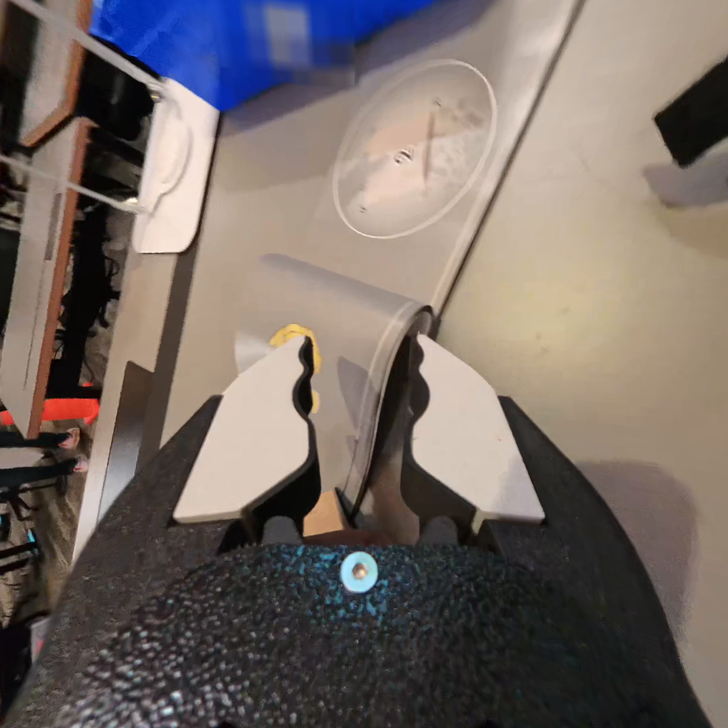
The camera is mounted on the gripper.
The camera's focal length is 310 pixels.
<question>Is the surface at (209,158) or the surface at (693,180) the nearer one?</question>
<answer>surface at (693,180)</answer>
<question>Find the depth of the surface at (471,327). Report lengths in mm. Leave out the unit.</question>
<answer>164</answer>
<question>Estimate the distance that separates the surface at (471,327) and the surface at (197,116). Report lengths in mm. Leave out the unit.</question>
<answer>398</answer>
<question>What's the distance from my viewpoint to the surface at (88,169) in mm? Leave out the unit.</question>
<answer>1237</answer>
<question>The surface at (229,334) is how far from the camera in mm? Leave out the unit.</question>
<answer>284</answer>
<question>What is the distance between the surface at (88,169) and the surface at (624,411), measured point to point in mm? Leave out the unit.</question>
<answer>1840</answer>
<question>What is the distance between the camera and the surface at (197,116) in mm? Leave out the unit.</question>
<answer>343</answer>
